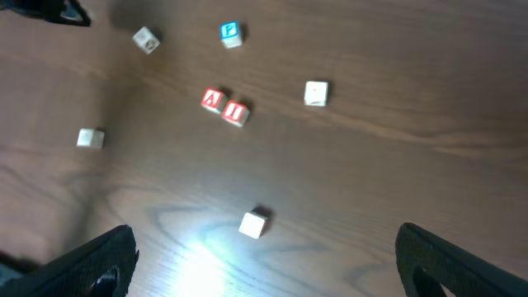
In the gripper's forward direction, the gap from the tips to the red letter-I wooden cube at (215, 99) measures 36.4 cm.
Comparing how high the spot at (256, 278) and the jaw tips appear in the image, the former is lower.
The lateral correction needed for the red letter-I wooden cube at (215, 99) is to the left.
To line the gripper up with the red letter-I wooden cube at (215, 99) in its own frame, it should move 7.8 cm left and 4.1 cm down.
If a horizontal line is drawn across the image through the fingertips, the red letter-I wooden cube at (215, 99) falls above it.
